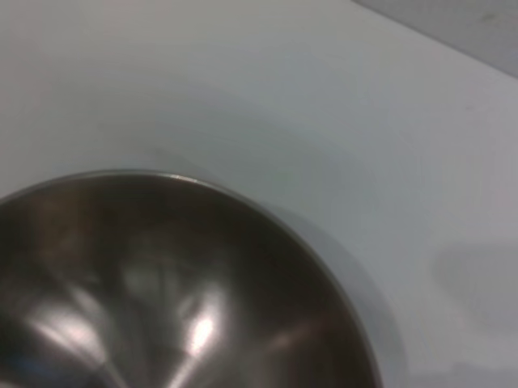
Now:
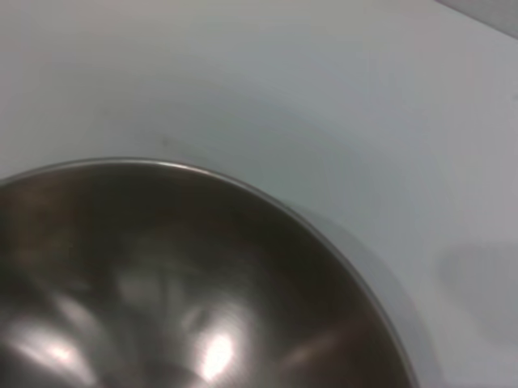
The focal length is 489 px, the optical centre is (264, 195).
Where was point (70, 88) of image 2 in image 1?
[69, 103]
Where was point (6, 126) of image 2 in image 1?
[11, 139]
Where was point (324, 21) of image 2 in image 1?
[298, 40]
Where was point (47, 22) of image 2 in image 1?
[45, 42]
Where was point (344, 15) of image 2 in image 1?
[316, 35]
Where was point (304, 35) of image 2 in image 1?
[280, 53]
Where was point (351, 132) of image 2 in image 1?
[323, 140]
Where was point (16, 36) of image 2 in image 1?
[17, 55]
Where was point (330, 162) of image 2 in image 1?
[304, 167]
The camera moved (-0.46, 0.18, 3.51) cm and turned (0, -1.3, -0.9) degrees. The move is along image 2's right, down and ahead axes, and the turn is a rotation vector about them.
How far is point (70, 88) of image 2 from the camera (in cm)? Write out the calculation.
Match in image 1: (69, 103)
Lens distortion: small
Corrected for the turn = (69, 103) rotated by (0, 1.3, 0.9) degrees = (83, 101)
Disparity in x = 83 - 70 = 13 px
Pixels from centre = 83 - 264 = -181 px
Depth = (focal length * move right - pixels from centre * move ahead) / disparity = (489 * (-0.46) - (-181) * 3.51) / 13 = (-224.94 - (-635.31)) / 13 = 410.37 / 13 = 31.6 cm
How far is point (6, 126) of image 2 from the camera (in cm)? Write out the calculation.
Match in image 1: (11, 139)
Lens distortion: small
Corrected for the turn = (11, 139) rotated by (0, 1.3, 0.9) degrees = (26, 136)
Disparity in x = 26 - 6 = 20 px
Pixels from centre = 26 - 264 = -238 px
Depth = (focal length * move right - pixels from centre * move ahead) / disparity = (489 * (-0.46) - (-238) * 3.51) / 20 = (-224.94 - (-835.38)) / 20 = 610.44 / 20 = 30.5 cm
